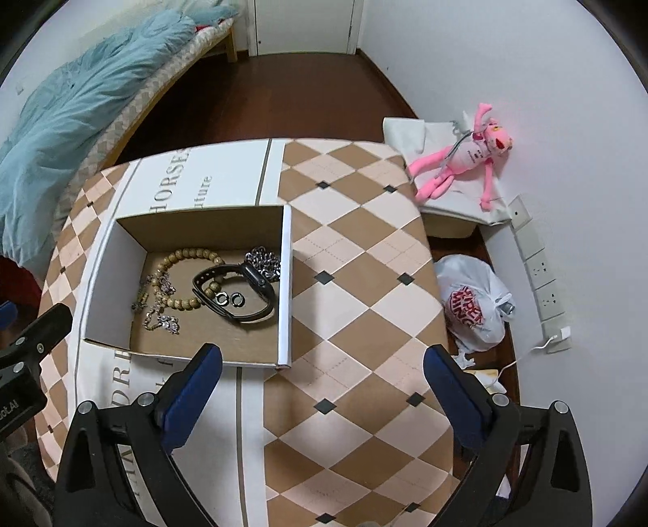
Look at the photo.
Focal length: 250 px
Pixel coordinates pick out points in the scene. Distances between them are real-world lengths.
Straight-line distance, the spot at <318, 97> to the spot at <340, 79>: 0.35 m.
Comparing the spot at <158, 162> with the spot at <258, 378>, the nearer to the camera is the spot at <258, 378>.
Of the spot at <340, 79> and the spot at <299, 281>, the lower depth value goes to the spot at <299, 281>.
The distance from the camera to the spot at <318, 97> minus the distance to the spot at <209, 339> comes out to 0.94 m.
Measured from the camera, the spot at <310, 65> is 1.38 m away.
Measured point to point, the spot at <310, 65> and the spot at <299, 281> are 1.95 m apart.
